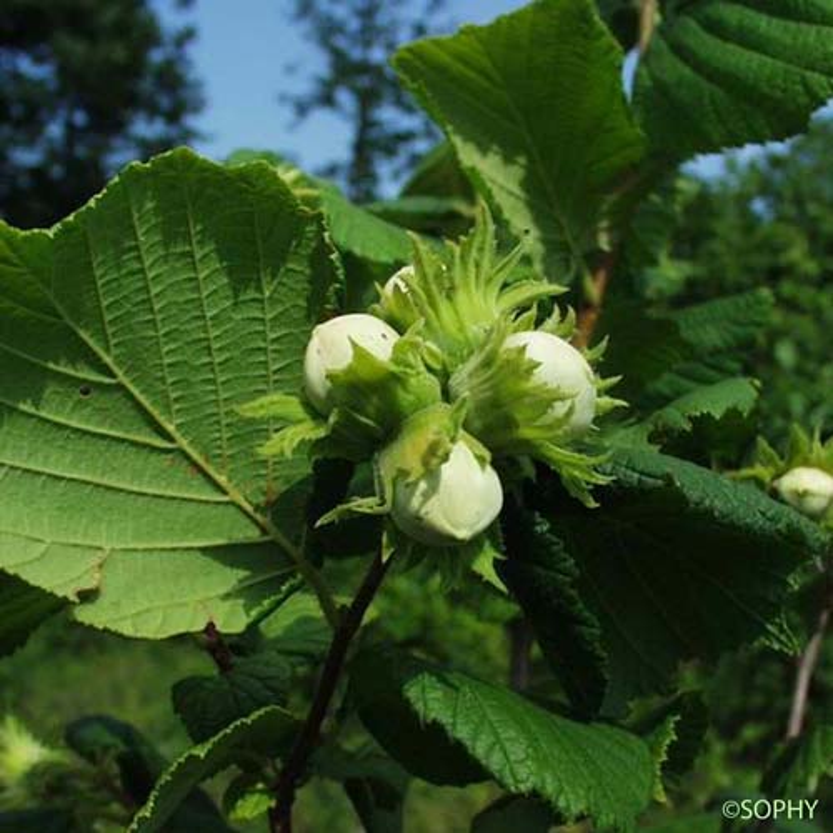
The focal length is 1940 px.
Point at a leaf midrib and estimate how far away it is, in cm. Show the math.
Pixel: (159, 415)
Opposite edges: (35, 275), (295, 558)
Size in the image = √((295 - 35)² + (558 - 275)²) = 384 px
Actual size ≈ 6.0 cm
Distance = focal length × actual size / size in the image = 1940 × 6.0 / 384 = 30.3 cm
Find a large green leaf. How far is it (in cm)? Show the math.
Pixel: (678, 567)
Opposite edges: (578, 567), (822, 553)
Size in the image = √((822 - 578)² + (567 - 553)²) = 244 px
Actual size ≈ 3.8 cm
Distance = focal length × actual size / size in the image = 1940 × 3.8 / 244 = 30.2 cm
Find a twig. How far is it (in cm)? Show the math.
Pixel: (595, 297)
Opposite edges: (578, 345), (615, 247)
Size in the image = √((615 - 578)² + (345 - 247)²) = 105 px
Actual size ≈ 2.0 cm
Distance = focal length × actual size / size in the image = 1940 × 2.0 / 105 = 37.0 cm
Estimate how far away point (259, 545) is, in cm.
30.5
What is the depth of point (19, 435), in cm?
28.8
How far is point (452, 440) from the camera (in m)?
0.259
